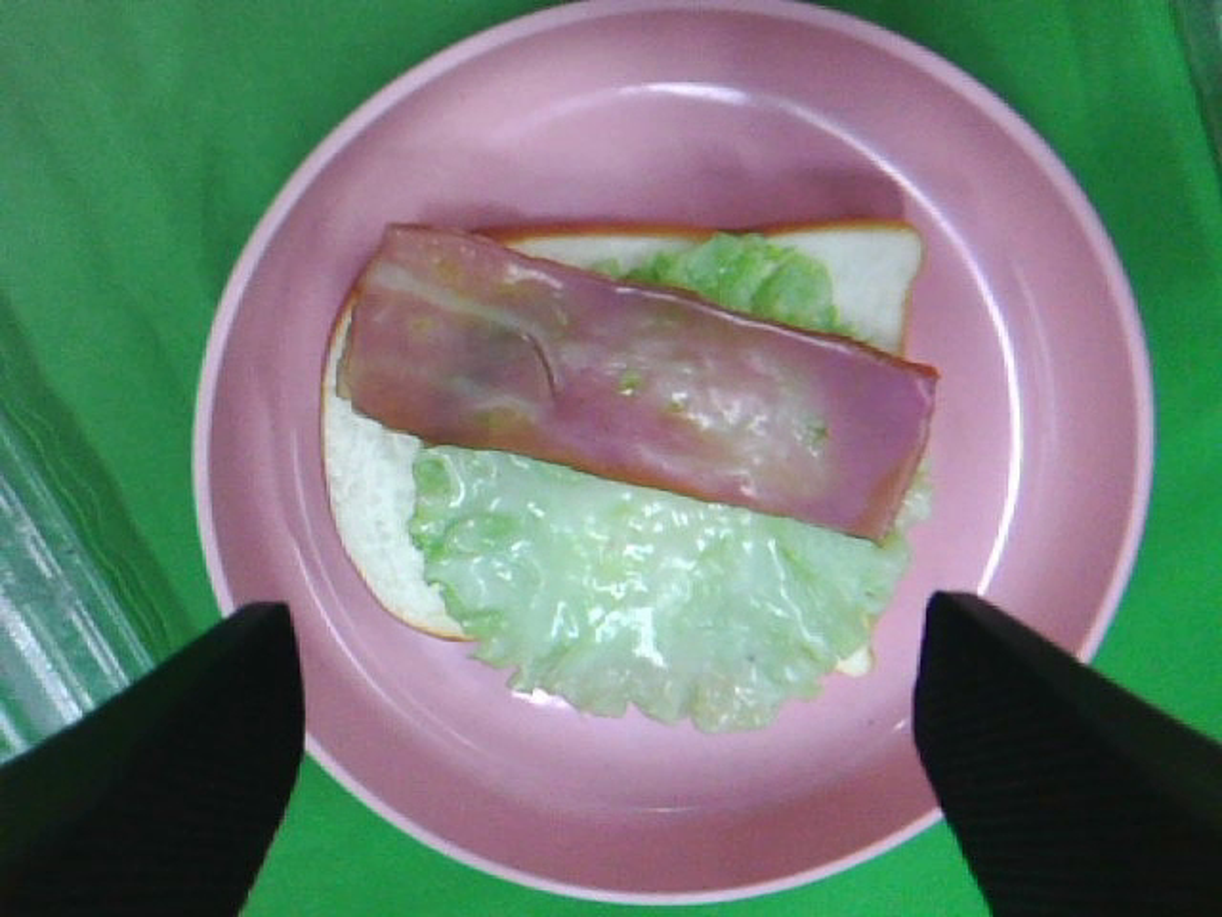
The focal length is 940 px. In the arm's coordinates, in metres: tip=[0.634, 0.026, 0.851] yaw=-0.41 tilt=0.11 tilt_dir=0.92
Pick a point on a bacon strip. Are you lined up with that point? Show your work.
Bacon strip: pixel (485, 344)
Going straight down, the gripper lands at: (588, 460)
Error right in the image ≈ -0.022 m
Error up in the image ≈ 0.025 m
Image right, in the arm's axes = (cos(yaw), sin(yaw)) = (cos(-0.41), sin(-0.41)) = (0.917, -0.399)
Image up, in the arm's axes = (-sin(yaw), cos(yaw)) = (0.399, 0.917)
Move = error right × image right + error up × image up = -0.022 × (0.917, -0.399) + 0.025 × (0.399, 0.917) = (-0.010, 0.032) m
New position = tip + move = (0.634, 0.026) + (-0.010, 0.032) = (0.624, 0.058) m
Distance to move = √((-0.010)² + 0.032²) = 0.034 m
Lined up (within 0.02 m)? 0.034 ≥ 0.02, so no
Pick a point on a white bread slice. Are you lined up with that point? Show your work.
White bread slice: pixel (871, 256)
Going straight down, the gripper lands at: (588, 460)
Error right in the image ≈ 0.060 m
Error up in the image ≈ 0.045 m
Image right, in the arm's axes = (cos(yaw), sin(yaw)) = (cos(-0.41), sin(-0.41)) = (0.917, -0.399)
Image up, in the arm's axes = (-sin(yaw), cos(yaw)) = (0.399, 0.917)
Move = error right × image right + error up × image up = 0.060 × (0.917, -0.399) + 0.045 × (0.399, 0.917) = (0.073, 0.017) m
New position = tip + move = (0.634, 0.026) + (0.073, 0.017) = (0.707, 0.043) m
Distance to move = √(0.073² + 0.017²) = 0.075 m
Lined up (within 0.02 m)? 0.075 ≥ 0.02, so no
